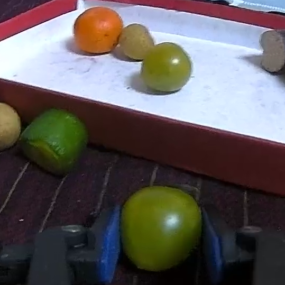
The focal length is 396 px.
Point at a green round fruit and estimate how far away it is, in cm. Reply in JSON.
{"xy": [158, 227], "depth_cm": 12.5}
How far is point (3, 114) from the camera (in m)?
0.211
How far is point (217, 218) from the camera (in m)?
0.119
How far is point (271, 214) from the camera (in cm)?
17.8
